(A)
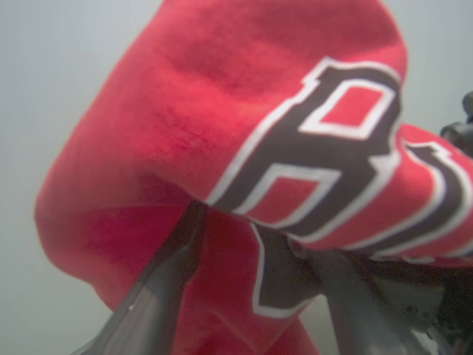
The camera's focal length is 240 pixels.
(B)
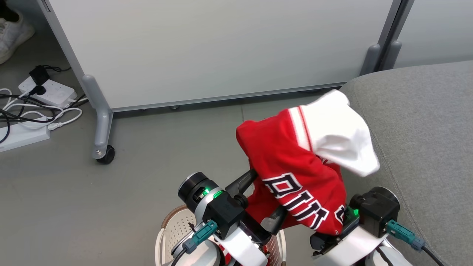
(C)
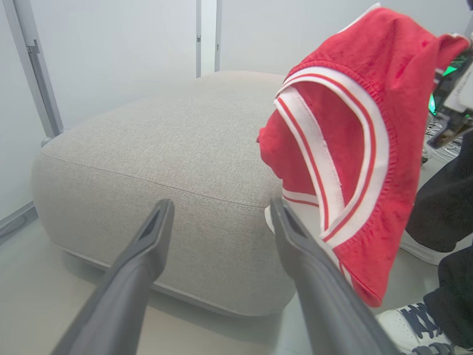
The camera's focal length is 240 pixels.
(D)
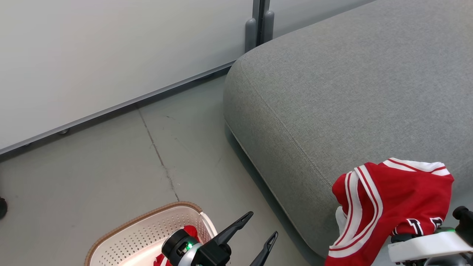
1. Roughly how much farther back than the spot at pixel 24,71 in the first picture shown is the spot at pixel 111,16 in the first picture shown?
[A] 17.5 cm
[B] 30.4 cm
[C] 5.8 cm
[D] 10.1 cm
[D]
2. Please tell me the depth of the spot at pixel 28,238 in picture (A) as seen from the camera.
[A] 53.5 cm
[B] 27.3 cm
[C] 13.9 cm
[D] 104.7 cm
[A]
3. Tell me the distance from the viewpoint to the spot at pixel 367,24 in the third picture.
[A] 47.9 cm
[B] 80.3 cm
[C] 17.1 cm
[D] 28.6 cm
[C]
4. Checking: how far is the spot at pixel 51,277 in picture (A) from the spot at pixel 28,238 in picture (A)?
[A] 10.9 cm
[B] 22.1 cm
[A]
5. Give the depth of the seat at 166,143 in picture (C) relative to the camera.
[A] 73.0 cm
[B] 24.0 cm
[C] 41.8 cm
[C]
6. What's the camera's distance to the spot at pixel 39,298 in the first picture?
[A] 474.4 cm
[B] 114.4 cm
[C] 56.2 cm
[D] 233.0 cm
[C]
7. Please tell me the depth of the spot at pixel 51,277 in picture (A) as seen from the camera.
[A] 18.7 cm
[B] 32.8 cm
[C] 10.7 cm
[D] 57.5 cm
[D]
